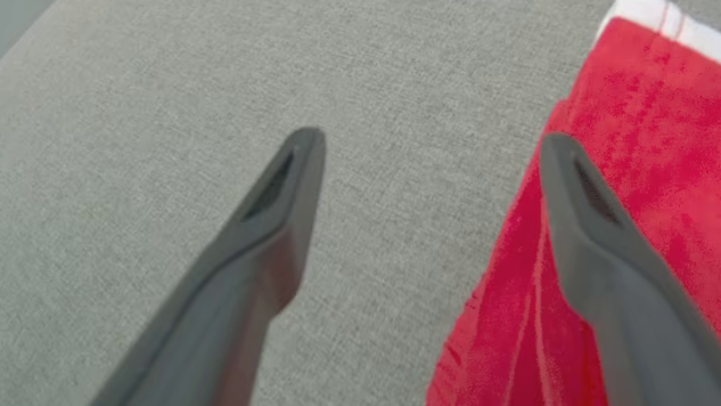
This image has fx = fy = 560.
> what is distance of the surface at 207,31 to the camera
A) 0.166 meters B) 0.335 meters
B
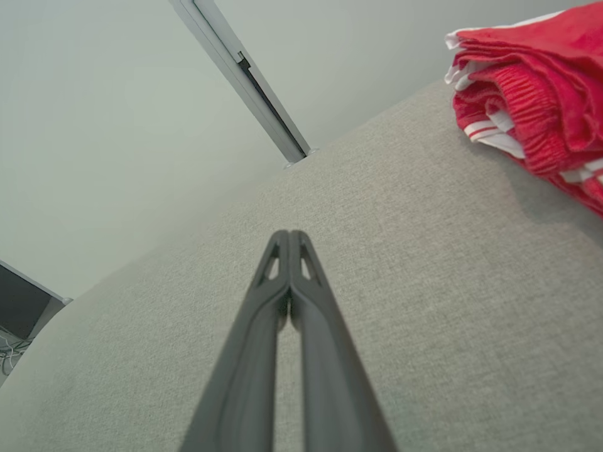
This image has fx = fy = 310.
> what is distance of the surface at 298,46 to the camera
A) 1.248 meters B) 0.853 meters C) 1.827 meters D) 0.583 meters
D
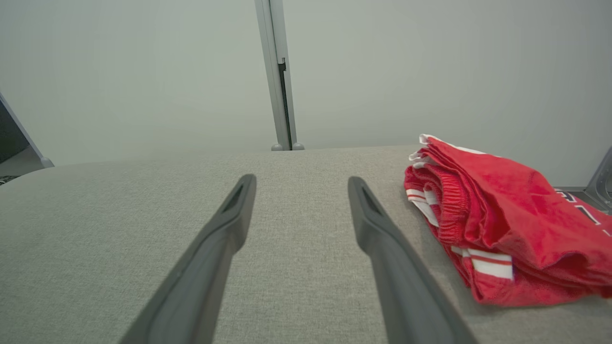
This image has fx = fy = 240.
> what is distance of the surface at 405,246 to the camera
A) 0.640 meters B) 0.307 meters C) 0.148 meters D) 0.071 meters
D
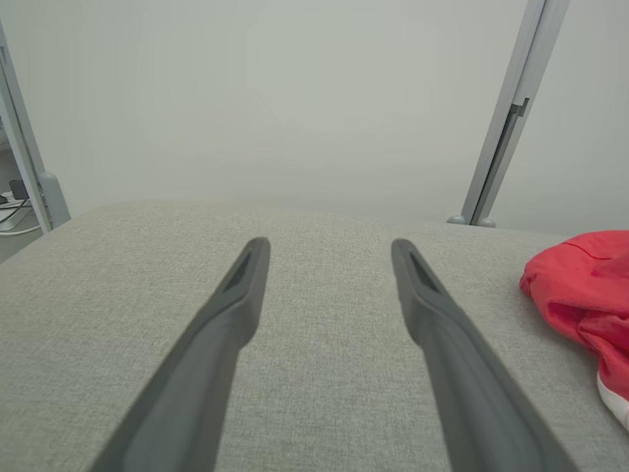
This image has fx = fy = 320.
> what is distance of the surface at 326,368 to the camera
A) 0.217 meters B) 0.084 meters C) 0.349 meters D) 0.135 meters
A
